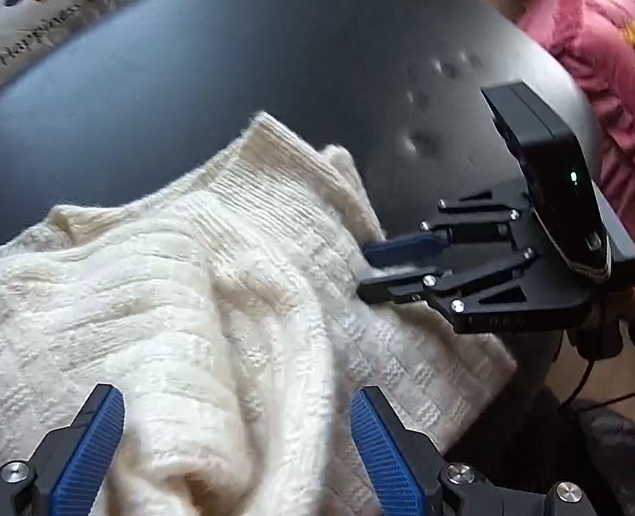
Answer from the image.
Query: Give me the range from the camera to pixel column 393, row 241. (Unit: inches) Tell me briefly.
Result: About 11.1 in.
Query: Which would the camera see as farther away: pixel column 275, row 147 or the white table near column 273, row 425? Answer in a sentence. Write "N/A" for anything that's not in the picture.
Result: N/A
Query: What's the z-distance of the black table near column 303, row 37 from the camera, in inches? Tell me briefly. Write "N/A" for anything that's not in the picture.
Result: Estimated at 14.7 in.
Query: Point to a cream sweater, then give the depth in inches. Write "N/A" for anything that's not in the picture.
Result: column 184, row 321, 6.8 in
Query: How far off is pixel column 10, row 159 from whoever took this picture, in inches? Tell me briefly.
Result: Looks like 10.1 in.
